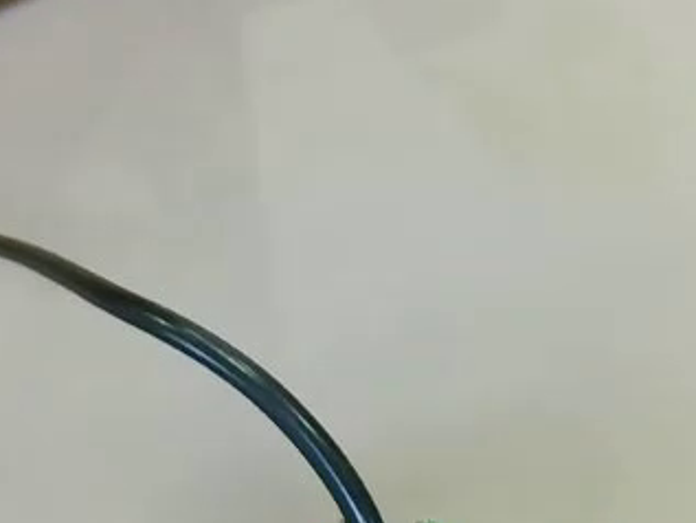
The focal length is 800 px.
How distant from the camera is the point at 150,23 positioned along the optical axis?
0.42 m

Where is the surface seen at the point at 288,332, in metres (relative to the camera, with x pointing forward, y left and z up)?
(0.409, 0.031, -0.036)

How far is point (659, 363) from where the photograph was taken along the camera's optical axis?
39.7cm

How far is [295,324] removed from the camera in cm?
40.9

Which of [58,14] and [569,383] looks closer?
[569,383]

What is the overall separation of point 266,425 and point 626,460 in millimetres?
192

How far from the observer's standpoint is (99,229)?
41.8 centimetres

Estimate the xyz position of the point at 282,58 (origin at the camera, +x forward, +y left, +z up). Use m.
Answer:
(0.418, 0.035, 0.109)

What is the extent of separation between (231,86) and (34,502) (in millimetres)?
254

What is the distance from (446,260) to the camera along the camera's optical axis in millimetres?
406

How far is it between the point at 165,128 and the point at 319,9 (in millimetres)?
104

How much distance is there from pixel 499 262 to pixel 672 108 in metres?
0.13

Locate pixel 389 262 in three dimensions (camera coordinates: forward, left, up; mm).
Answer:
(408, -21, 0)

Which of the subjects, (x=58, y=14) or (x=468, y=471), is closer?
(x=468, y=471)

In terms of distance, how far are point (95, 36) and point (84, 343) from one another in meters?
0.17

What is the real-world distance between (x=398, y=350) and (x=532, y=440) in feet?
0.28

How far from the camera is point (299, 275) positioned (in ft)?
1.34

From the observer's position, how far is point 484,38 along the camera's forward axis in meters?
0.41

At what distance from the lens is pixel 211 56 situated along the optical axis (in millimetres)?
420

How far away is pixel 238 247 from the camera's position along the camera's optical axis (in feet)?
1.35
